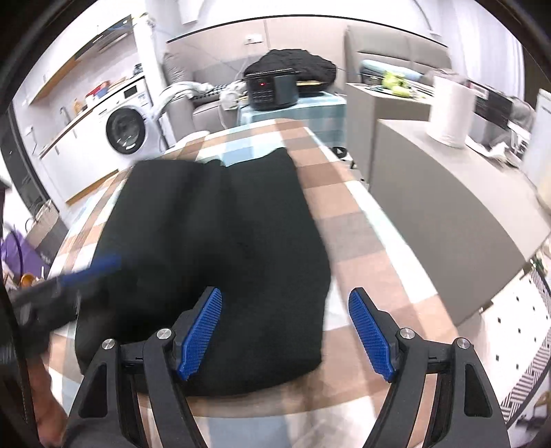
From this vantage point, how far off is point 417,284 (inches)?
=> 6.8
What distance is point 390,207 from the camera at (inches)?
=> 15.9
Is point 198,151 set back farther from the camera than point 261,230?
=> yes
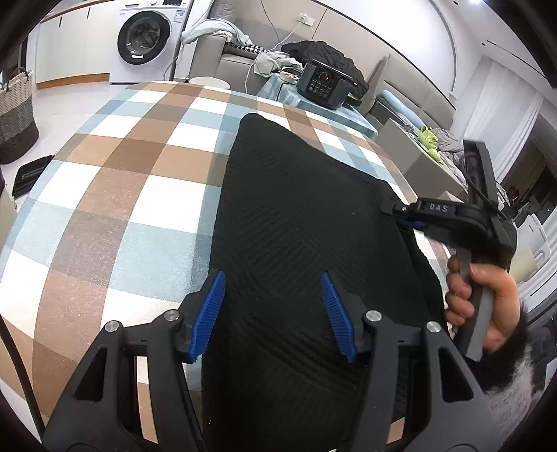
From this vantage point, how far off is point 238,55 (inches)?
=> 57.0
What distance is point 165,292 from the camera at (inches)?
=> 6.2
Is point 202,159 set back farther from the camera than point 153,218?
=> yes
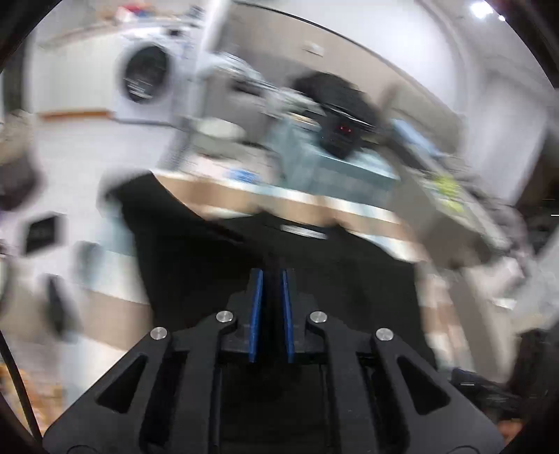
From this vantage point, how far off is point 177,141 (inches)?
=> 61.3
What distance is point 230,112 from the camera at (inches)?
=> 57.5
Is point 124,78 set back farther from the camera than point 298,70?
=> no
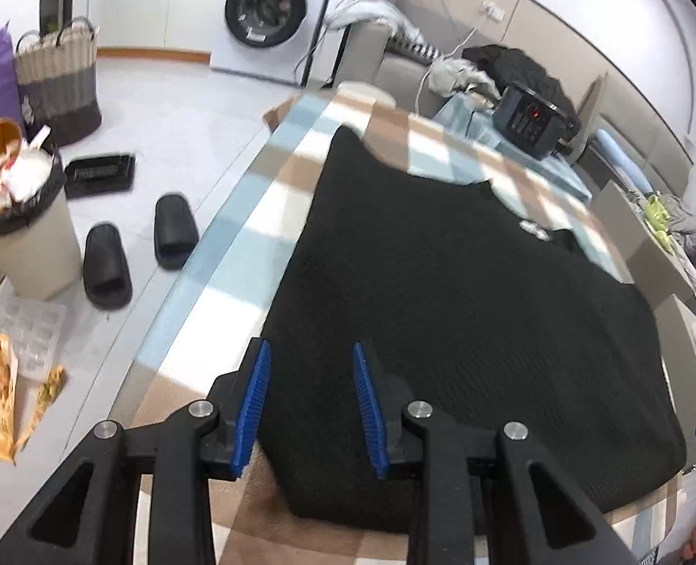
From this vantage point, how far off is point 406,81 (inches)?
=> 61.7
What distance is point 288,11 from the camera at (inches)?
=> 56.6
Is point 538,423 set back farther from the camera than point 274,503?
=> yes
